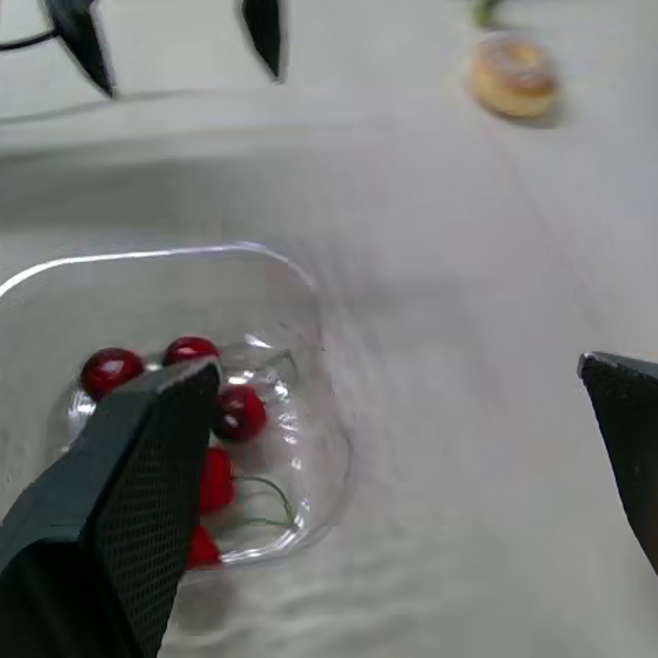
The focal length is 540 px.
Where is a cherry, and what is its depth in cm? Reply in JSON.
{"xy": [111, 366], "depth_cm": 27.7}
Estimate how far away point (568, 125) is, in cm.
48.2
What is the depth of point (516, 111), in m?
0.46
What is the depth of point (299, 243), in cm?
37.0
